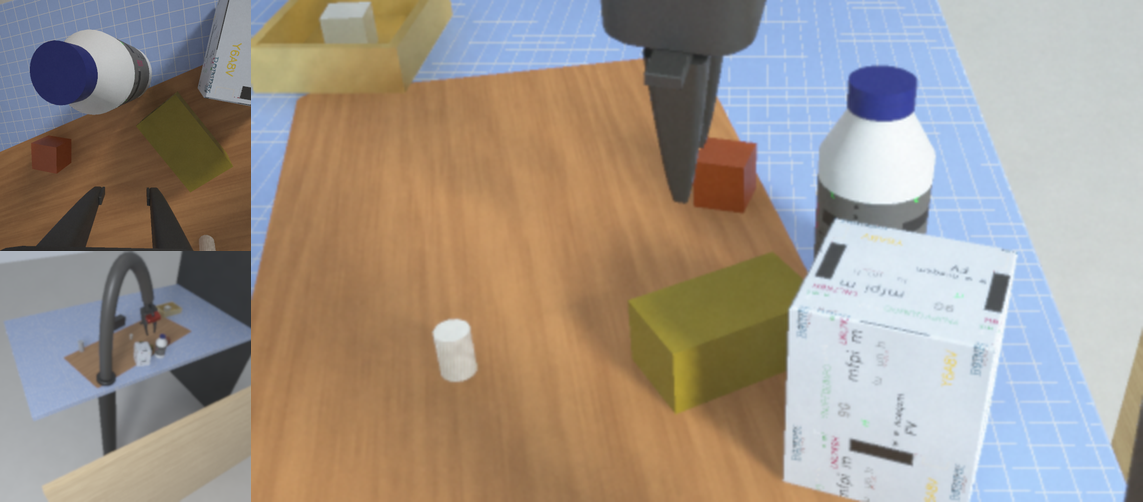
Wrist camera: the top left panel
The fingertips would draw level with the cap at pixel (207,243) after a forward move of 5.4 centimetres.
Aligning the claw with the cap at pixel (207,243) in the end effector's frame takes 8.0 centimetres to the right and 8.5 centimetres down.
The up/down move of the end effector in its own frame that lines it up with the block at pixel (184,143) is 2.8 centimetres up.
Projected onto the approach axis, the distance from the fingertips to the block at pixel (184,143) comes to 3.1 centimetres.
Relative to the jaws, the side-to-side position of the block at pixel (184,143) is 4.8 centimetres to the right.
